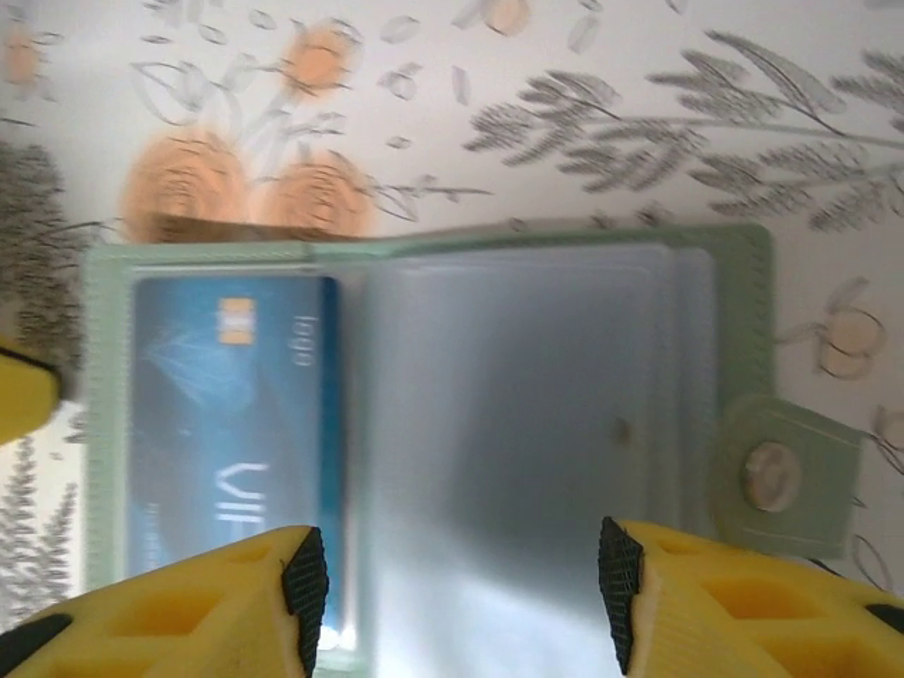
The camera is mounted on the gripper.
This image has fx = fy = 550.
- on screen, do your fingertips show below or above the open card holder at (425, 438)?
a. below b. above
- a
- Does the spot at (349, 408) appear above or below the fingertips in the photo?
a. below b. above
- b
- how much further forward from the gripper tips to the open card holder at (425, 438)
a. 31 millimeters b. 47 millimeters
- a
